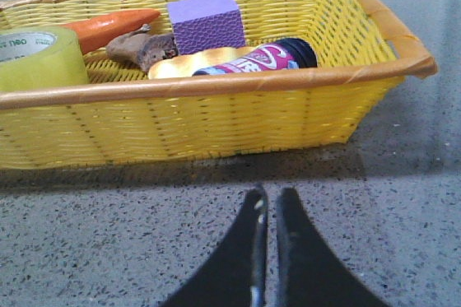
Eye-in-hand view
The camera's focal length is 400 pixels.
<question>How far ahead of your fingertips is the yellow basket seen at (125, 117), counting only the way the gripper faces in mm?</question>
<answer>102</answer>
<question>What's the straight-line gap from fingertip to the tape seen at (39, 57) in mm?</question>
<answer>265</answer>
<question>Which side would I find the yellow basket on relative to my fingers, left or right?</question>
<answer>left</answer>
